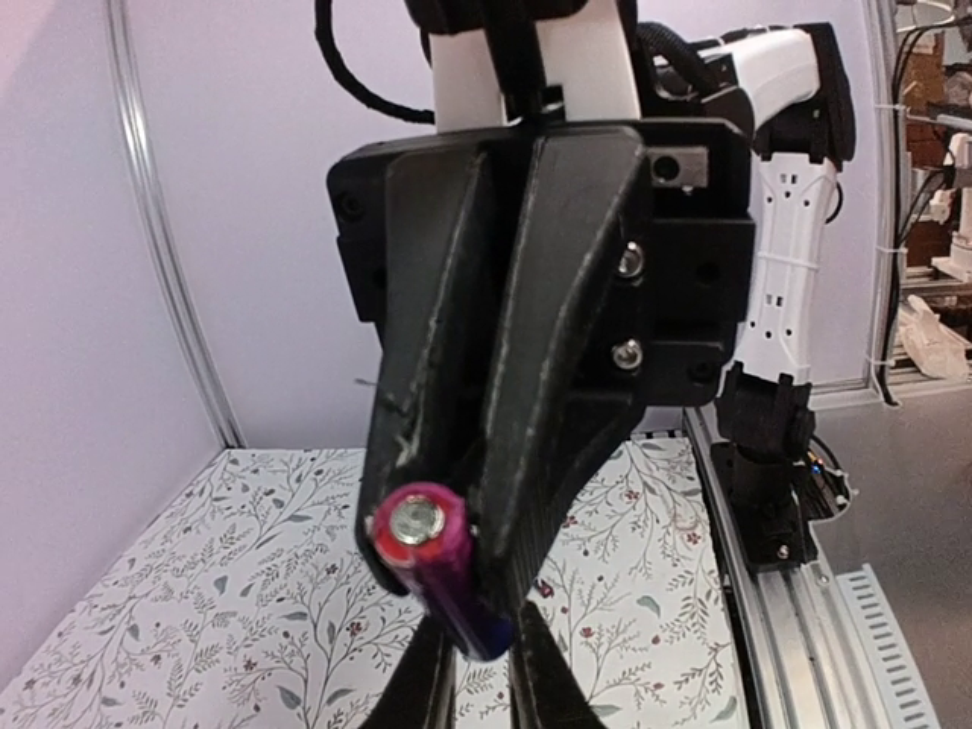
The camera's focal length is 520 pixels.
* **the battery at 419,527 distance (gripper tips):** 5.4 centimetres
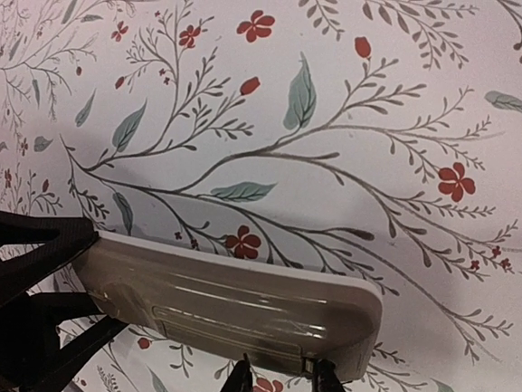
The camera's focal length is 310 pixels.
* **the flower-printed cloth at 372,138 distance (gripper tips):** 8.8 centimetres
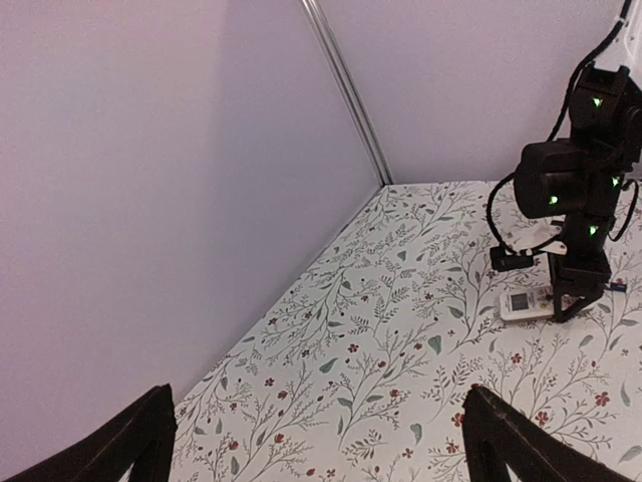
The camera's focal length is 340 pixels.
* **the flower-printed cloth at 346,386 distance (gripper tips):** 38.0 centimetres
